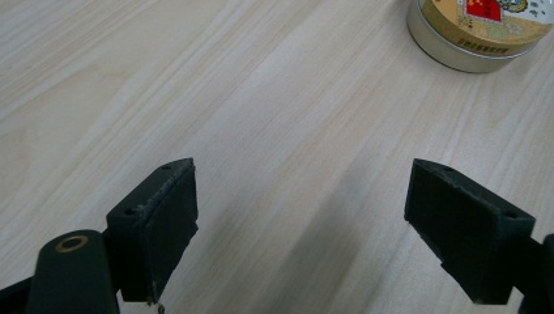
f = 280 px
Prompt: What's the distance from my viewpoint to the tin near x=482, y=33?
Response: 5.6 in

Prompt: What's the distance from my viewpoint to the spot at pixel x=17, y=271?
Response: 4.4 in

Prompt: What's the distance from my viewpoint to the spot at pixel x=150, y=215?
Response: 2.6 in

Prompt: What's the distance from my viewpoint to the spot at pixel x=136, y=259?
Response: 2.5 in

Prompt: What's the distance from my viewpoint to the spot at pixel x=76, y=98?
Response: 5.5 in

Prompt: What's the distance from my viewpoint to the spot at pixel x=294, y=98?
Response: 5.8 in

